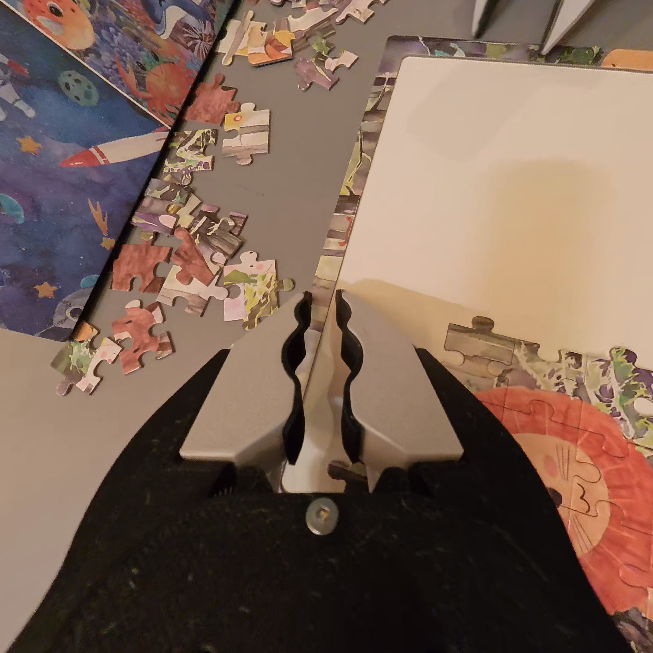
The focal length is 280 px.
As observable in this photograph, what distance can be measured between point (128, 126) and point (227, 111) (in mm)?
62

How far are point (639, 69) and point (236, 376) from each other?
0.902 ft

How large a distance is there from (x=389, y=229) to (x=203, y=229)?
0.371 ft

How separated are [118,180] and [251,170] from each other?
0.080 metres

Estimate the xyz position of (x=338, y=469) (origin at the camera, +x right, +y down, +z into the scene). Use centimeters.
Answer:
(0.6, 7.0, 13.6)

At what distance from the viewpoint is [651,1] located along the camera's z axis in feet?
0.550

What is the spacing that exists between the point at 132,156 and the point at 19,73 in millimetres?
53

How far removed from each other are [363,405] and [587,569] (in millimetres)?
133

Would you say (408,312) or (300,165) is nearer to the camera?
(408,312)

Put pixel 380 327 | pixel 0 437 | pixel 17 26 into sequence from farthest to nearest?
pixel 0 437, pixel 17 26, pixel 380 327

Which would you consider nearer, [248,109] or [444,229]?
[444,229]

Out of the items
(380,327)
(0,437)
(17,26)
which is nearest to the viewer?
(380,327)

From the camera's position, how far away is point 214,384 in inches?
3.26

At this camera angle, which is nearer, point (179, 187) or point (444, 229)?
point (444, 229)

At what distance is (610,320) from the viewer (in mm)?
135

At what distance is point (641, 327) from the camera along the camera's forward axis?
132 millimetres

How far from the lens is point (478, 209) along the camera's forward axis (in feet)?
0.508

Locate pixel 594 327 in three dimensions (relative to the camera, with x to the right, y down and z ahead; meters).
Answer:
(0.131, 0.001, 0.135)

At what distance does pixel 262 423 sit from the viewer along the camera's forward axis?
0.071m

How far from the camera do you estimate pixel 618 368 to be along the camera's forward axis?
130 millimetres

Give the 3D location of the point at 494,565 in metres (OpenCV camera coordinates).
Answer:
(0.027, 0.038, 0.044)

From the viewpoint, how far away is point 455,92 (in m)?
0.172

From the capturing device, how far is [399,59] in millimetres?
183
